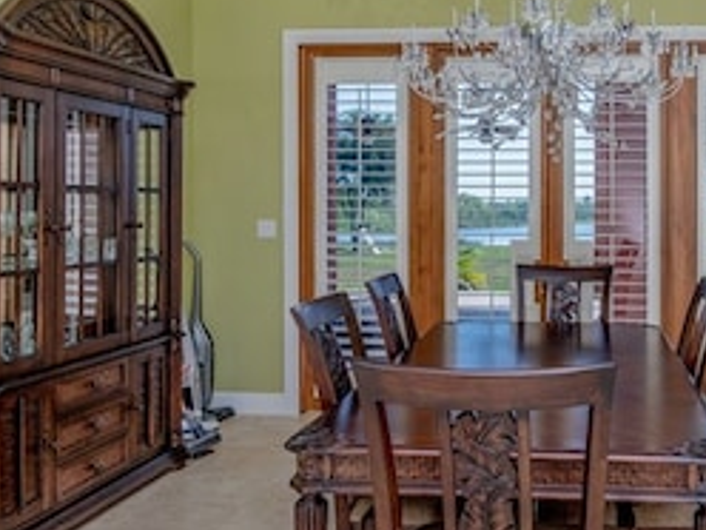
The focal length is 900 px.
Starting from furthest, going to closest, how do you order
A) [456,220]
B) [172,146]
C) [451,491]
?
[456,220], [172,146], [451,491]

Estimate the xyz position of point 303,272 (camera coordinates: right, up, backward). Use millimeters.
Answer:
(-283, -38, -5437)

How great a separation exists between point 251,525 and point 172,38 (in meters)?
2.91

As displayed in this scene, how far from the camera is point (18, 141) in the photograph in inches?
128

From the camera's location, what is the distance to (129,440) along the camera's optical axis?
159 inches

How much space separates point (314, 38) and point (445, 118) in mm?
933

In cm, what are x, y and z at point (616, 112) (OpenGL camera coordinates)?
(153, 88, -505)

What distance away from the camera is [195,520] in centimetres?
371

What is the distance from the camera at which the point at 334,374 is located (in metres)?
2.64

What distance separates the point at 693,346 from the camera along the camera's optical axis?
10.2ft

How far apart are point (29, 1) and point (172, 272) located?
4.75ft

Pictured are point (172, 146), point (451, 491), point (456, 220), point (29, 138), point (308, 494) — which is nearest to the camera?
point (451, 491)

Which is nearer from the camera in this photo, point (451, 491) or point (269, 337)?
point (451, 491)

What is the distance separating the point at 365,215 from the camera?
17.7 ft

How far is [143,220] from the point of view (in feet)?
13.7

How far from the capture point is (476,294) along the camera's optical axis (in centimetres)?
529

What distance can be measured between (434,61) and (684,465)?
3789 mm

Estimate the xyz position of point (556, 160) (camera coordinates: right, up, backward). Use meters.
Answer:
(1.20, 0.61, -5.14)

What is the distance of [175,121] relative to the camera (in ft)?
14.6

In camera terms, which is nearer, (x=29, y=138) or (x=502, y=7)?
(x=29, y=138)

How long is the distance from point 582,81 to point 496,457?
2.09 meters

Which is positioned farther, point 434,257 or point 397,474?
point 434,257

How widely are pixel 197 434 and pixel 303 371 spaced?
0.98 metres
